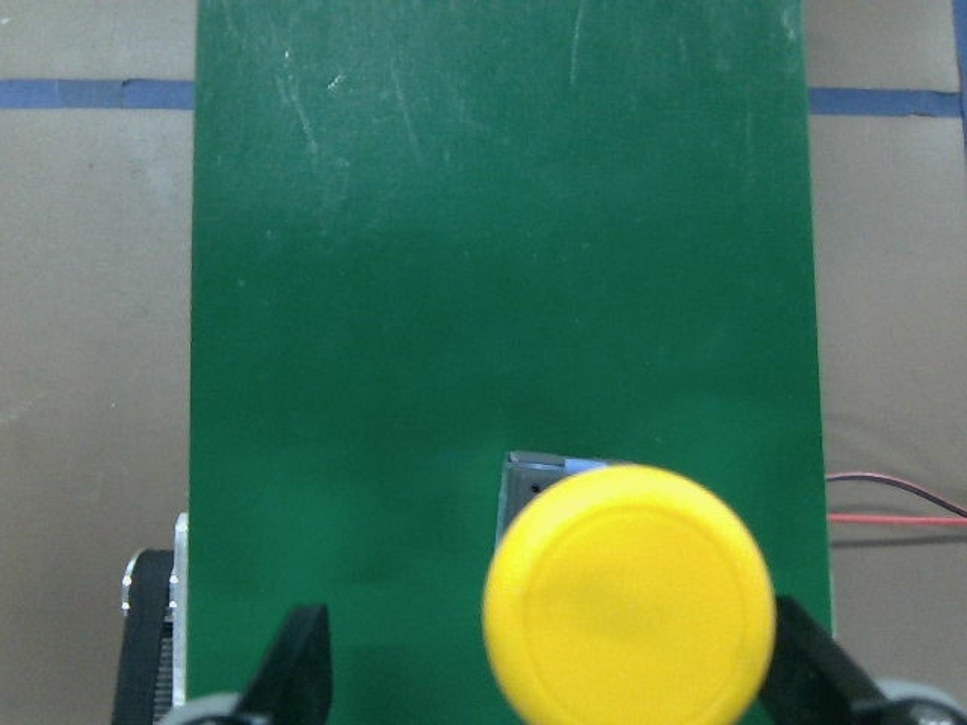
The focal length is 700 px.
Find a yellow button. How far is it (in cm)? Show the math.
Location: (629, 604)
Endpoints: (485, 595), (772, 595)
Size in pixels = 772 - 485 = 287 px
True size ≈ 5.3 cm
Depth = focal length * true size / size in pixels = 700 * 5.3 / 287 = 12.9 cm
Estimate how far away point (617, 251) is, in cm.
16.5
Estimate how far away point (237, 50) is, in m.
0.165
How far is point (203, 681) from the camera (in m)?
0.153
